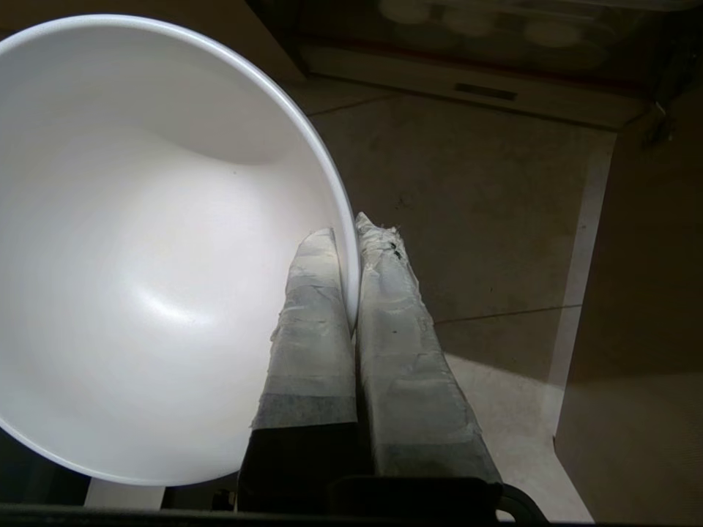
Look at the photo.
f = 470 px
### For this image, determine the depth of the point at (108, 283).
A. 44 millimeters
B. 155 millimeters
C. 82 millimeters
B.

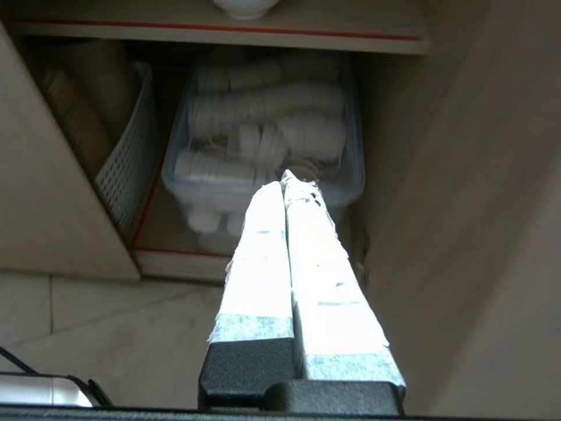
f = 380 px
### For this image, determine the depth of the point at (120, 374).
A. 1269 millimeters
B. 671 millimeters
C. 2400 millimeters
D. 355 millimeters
B.

